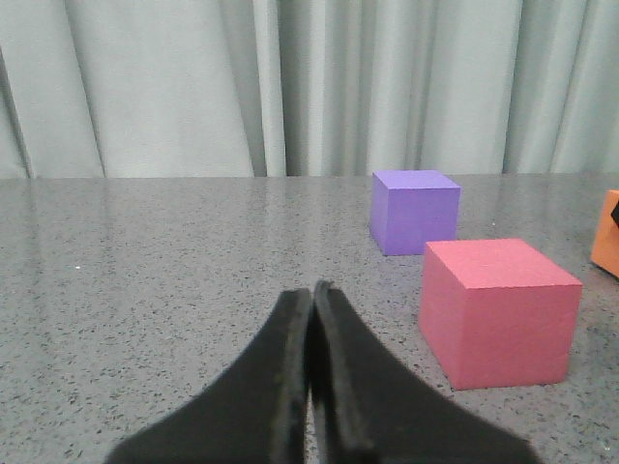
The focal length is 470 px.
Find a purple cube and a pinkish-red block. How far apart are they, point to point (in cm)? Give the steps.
Purple cube: at (413, 213), depth ≈ 39.2 cm
Pinkish-red block: at (497, 313), depth ≈ 23.4 cm
Offset in the image plane ≈ 4.9 cm
Depth offset = 39.2 − 23.4 = 15.8 cm
Distance = √(offset in the image plane² + depth offset²) = √(4.9² + 15.8²) = 16.5 cm
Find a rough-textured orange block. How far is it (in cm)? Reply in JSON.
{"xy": [604, 255], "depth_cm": 37.5}
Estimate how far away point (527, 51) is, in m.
0.639
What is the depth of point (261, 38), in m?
0.585
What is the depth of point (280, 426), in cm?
6.2
